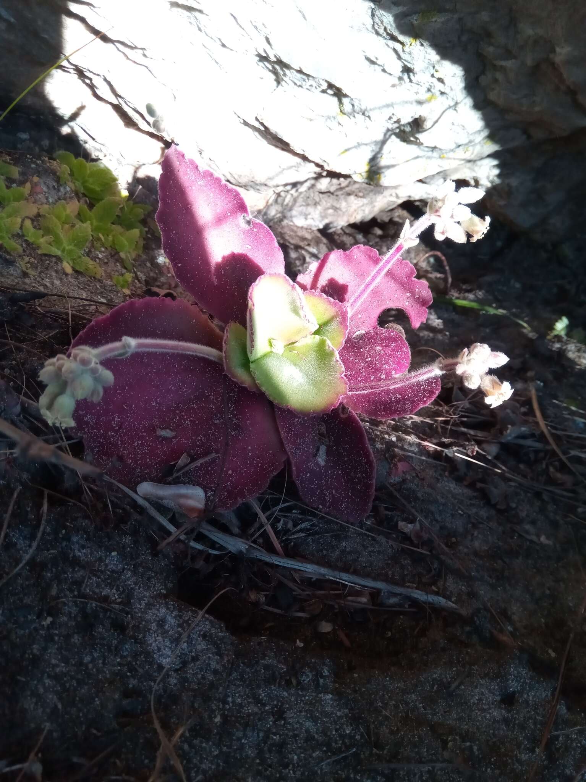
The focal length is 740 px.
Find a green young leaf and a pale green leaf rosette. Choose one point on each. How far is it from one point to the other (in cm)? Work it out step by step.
Green young leaf: pixel (302, 376), depth ≈ 18.9 cm
Pale green leaf rosette: pixel (289, 346), depth ≈ 19.1 cm
Difference in the image plane ≈ 0.8 cm
Depth difference = 19.1 - 18.9 = 0.2 cm
Total distance = √(difference in the image plane² + depth difference²) = √(0.8² + 0.2²) = 0.8 cm
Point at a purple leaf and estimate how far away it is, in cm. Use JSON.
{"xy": [177, 409], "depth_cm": 18.9}
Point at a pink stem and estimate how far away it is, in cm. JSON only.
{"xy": [154, 348], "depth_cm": 18.2}
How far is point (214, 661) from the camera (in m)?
0.170
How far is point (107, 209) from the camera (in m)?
0.231
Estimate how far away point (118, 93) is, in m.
0.231
